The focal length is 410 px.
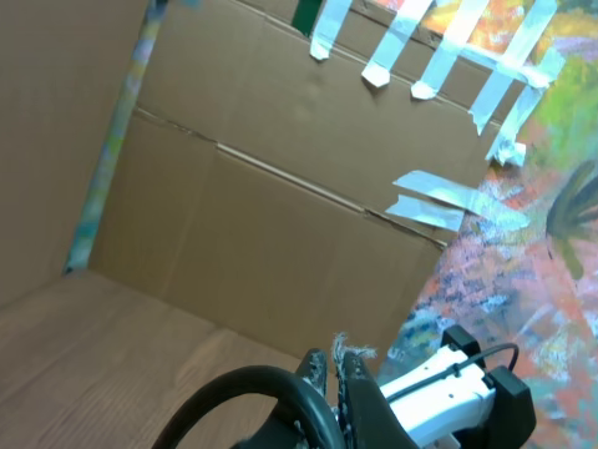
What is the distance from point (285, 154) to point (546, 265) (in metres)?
0.684

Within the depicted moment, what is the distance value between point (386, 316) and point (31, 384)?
735 mm

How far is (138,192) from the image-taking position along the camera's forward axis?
1037 millimetres

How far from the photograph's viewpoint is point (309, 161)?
0.950m

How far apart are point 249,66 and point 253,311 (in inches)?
23.47

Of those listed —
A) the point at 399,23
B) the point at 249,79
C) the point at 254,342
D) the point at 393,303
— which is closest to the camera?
the point at 399,23

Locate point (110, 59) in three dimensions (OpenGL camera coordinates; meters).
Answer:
(-0.380, 0.335, -0.858)

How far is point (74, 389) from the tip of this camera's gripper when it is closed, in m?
0.814

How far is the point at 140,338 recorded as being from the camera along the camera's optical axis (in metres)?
0.936

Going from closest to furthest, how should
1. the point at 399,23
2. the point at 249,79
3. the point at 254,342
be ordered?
the point at 399,23 → the point at 249,79 → the point at 254,342

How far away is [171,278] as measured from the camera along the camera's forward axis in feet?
3.550

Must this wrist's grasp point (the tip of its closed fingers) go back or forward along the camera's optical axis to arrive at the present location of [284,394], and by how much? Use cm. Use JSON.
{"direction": "back", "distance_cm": 2.2}

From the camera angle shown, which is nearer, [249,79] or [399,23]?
[399,23]

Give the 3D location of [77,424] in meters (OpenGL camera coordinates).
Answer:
(-0.358, -0.326, -0.692)

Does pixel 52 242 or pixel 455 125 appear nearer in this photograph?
pixel 455 125

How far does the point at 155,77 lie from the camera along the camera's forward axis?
96.3 cm

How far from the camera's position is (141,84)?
3.186 feet

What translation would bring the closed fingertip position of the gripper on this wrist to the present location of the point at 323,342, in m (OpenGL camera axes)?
(0.057, -0.274, -0.964)

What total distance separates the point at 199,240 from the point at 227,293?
155 mm

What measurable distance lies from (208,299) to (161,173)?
1.112 feet

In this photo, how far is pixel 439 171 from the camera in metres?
0.909

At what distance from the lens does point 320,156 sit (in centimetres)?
94.3

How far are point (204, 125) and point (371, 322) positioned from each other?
0.631m

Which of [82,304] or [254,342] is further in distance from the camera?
[254,342]

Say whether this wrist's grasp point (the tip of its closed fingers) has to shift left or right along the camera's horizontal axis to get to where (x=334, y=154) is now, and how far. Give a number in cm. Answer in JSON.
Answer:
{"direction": "right", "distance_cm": 7.6}

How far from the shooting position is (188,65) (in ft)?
3.093

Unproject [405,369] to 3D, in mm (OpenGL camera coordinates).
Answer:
(284, -386, -1051)
